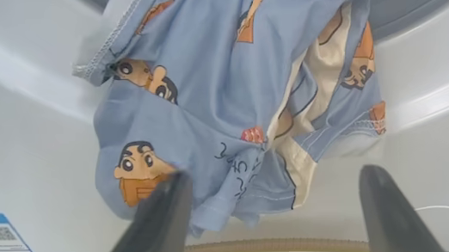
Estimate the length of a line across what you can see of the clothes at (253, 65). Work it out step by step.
Real span ≈ 15.5 cm
Edge pixels: (105, 95), (373, 42)
Span in the image = √((373 - 105)² + (95 - 42)²) = 273 px
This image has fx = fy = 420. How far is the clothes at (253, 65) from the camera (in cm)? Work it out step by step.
Distance from the camera = focal length · real span / span in the image = 420 · 15.5 / 273 = 23.8 cm
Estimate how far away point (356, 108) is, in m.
0.240
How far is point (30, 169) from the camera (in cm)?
30.1
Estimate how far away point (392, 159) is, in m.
0.337
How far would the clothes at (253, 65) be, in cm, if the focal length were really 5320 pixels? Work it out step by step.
Distance from the camera = focal length · real span / span in the image = 5320 · 15.5 / 273 = 302.1 cm
